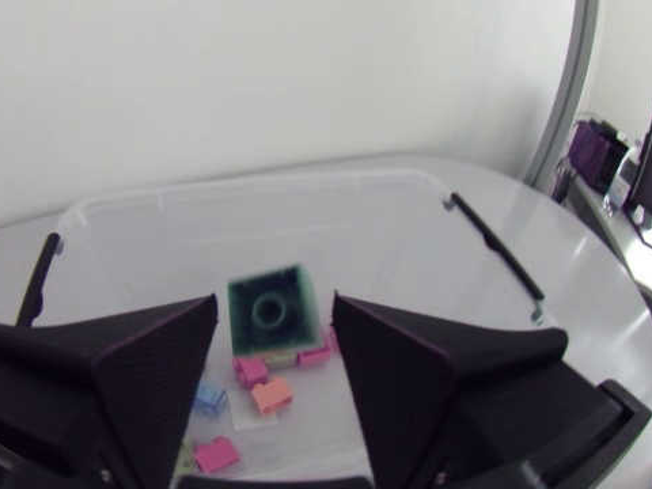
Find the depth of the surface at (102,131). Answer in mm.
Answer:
About 349 mm from the camera.
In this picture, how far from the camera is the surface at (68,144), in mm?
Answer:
Estimated at 328 mm.
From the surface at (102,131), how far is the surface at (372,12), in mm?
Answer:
Around 498 mm.
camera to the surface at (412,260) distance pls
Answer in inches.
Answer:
10.2 in.
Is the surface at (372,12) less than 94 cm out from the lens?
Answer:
Yes.
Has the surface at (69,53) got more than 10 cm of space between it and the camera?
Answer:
Yes.
